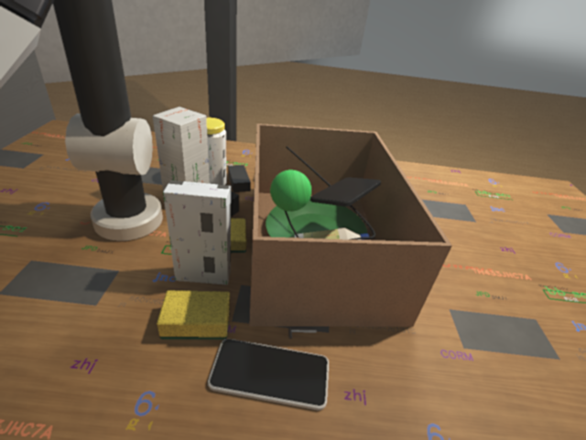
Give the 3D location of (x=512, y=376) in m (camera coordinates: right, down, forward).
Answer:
(0.316, 0.225, 0.504)

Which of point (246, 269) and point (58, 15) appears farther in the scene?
point (246, 269)

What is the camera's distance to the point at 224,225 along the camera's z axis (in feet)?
1.694

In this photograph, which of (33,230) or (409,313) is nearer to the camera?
(409,313)

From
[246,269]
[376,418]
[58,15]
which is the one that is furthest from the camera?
[246,269]

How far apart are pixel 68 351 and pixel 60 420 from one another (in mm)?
93

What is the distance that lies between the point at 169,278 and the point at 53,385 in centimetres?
21.0

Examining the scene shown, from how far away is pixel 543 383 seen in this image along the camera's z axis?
19.67 inches

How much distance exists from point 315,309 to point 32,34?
0.436 m

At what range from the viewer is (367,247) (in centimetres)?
45.0

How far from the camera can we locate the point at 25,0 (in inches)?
10.28

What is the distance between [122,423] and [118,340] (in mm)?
117

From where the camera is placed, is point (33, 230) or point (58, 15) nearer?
point (58, 15)

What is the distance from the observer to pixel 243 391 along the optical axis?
44.0cm

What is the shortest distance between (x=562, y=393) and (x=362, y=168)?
52.9 centimetres

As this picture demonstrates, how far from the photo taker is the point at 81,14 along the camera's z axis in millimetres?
462

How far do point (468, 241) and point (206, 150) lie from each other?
593 millimetres

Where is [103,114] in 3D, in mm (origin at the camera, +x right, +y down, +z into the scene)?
(-291, -163, 538)

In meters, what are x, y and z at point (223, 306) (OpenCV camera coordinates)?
(-0.101, 0.126, 0.508)

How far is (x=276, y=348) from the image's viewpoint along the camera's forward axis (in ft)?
1.618

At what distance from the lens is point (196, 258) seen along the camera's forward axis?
555mm

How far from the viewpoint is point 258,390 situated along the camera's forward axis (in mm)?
442

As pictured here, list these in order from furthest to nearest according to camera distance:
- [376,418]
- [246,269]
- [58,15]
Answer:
[246,269], [58,15], [376,418]
